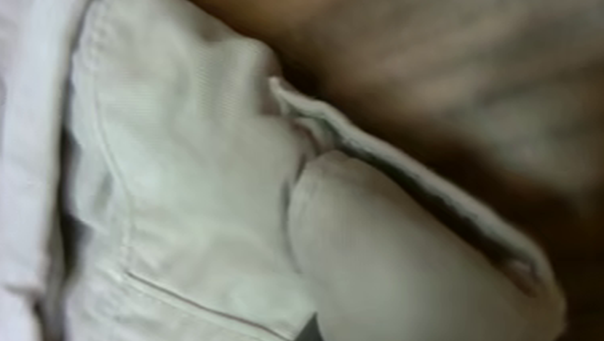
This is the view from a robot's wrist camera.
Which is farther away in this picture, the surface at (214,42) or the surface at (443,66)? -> the surface at (214,42)
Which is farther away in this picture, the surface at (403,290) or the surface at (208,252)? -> the surface at (208,252)
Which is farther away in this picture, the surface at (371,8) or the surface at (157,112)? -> the surface at (157,112)
